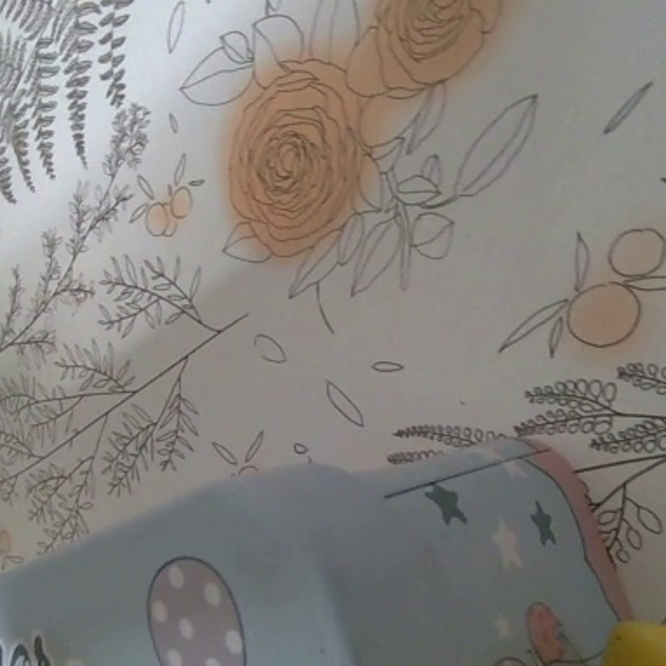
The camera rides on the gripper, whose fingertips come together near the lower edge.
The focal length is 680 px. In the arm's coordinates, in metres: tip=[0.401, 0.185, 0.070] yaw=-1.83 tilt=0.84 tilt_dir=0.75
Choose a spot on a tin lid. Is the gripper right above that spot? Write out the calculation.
Tin lid: at (299, 628)
Where the gripper would land: (278, 661)
Error right in the picture: about 0.023 m
Error up in the picture: about 0.015 m
Picture right, in the arm's axes = (cos(yaw), sin(yaw)) = (cos(-1.83), sin(-1.83)) = (-0.256, -0.967)
Picture up, in the arm's axes = (-sin(yaw), cos(yaw)) = (0.967, -0.256)
Move = error right * picture right + error up * picture up = 0.023 * (-0.256, -0.967) + 0.015 * (0.967, -0.256) = (0.009, -0.026) m
Target = tip + move = (0.401, 0.185) + (0.009, -0.026) = (0.410, 0.159) m
Length of the move = sqrt(0.009^2 + (-0.026)^2) = 0.028 m
Lined up (within 0.02 m)? 0.028 >= 0.02, so no
